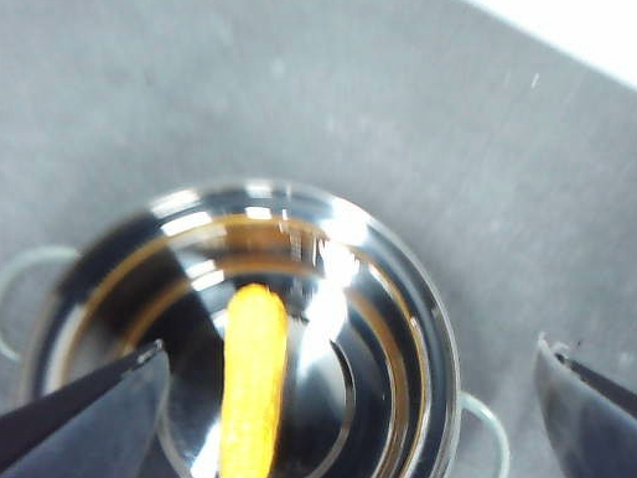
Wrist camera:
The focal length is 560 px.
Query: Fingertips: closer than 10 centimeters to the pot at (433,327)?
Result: No.
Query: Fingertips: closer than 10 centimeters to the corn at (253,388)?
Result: No.
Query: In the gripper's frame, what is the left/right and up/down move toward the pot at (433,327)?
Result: 4.4 centimeters right / 9.4 centimeters down.
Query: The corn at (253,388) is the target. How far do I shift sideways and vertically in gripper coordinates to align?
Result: 6.8 centimeters left / 13.6 centimeters down.
